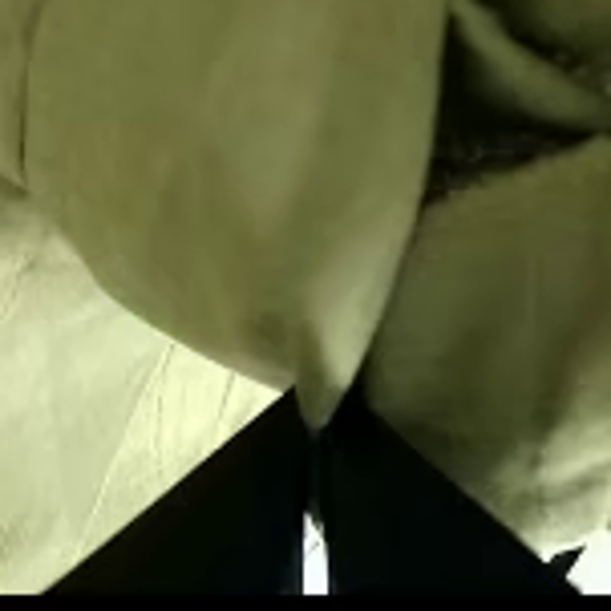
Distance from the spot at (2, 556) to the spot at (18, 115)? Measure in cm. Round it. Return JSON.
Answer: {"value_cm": 9}
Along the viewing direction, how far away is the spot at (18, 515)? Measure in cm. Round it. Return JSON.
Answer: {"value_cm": 19}
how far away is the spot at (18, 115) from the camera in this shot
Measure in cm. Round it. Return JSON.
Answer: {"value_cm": 15}
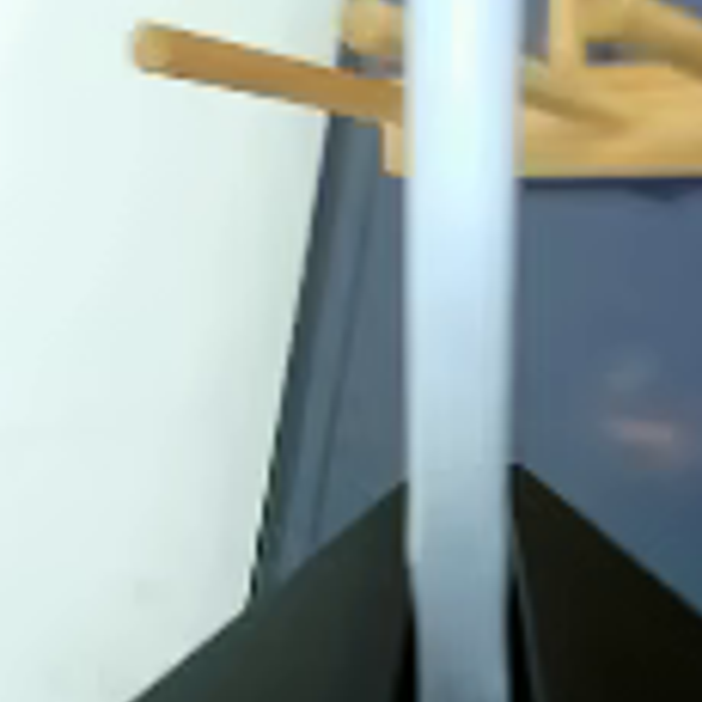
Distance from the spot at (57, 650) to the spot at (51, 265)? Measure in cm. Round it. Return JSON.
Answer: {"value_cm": 9}
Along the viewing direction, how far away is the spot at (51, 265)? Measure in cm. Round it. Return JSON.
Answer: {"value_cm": 33}
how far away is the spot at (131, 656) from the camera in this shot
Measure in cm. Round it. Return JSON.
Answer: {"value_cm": 37}
